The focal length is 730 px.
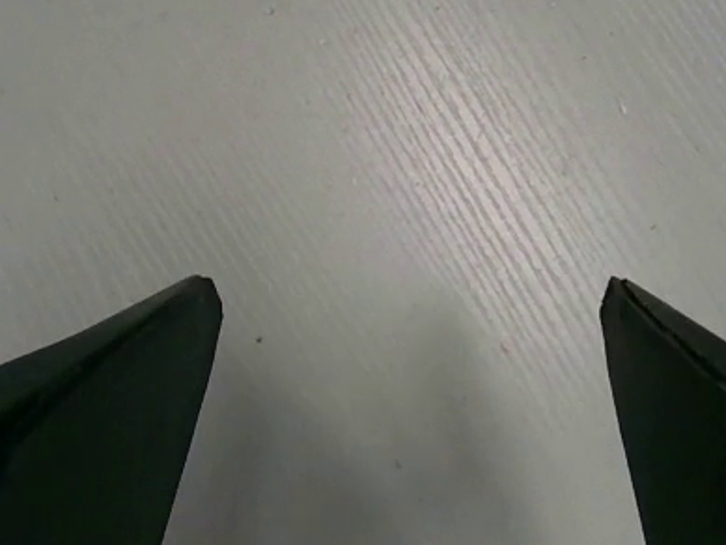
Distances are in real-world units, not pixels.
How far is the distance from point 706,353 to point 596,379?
15.2cm

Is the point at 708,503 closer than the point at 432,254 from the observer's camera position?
Yes

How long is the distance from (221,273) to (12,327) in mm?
70

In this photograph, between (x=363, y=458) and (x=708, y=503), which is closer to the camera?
(x=708, y=503)

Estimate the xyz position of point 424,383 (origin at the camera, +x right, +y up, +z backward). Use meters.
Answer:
(0.021, -0.037, -0.250)

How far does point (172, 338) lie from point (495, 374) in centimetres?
14.3

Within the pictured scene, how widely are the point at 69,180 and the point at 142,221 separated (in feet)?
0.09

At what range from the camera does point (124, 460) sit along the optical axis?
0.11 m

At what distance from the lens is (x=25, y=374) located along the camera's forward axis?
0.10 metres

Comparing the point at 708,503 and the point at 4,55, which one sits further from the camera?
the point at 4,55

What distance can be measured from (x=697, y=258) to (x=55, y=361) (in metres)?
0.21

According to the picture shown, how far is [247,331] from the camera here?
25.3 cm

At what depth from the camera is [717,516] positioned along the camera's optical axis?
9.1 cm

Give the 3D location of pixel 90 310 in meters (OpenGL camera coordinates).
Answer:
(-0.090, -0.012, -0.255)

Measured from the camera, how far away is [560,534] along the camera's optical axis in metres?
0.25

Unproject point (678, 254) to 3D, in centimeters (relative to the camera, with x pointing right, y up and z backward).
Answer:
(11.1, 0.6, -24.8)

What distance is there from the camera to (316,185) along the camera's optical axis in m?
0.25

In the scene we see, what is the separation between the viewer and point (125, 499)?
0.12 m

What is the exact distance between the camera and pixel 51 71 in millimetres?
257

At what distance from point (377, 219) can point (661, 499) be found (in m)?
0.15

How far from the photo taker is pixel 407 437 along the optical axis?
0.25 metres
